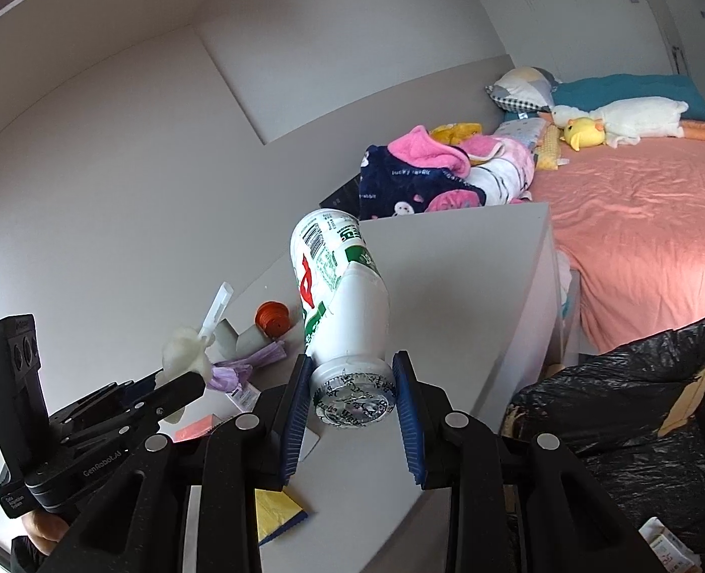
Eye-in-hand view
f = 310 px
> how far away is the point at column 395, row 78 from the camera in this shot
about 0.848 m
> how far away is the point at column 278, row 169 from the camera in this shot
about 0.611 m
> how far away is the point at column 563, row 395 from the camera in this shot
about 0.233 m
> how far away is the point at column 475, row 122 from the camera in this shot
about 1.230 m
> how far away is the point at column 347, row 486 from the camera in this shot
about 0.178 m
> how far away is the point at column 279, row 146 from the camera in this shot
about 0.606 m
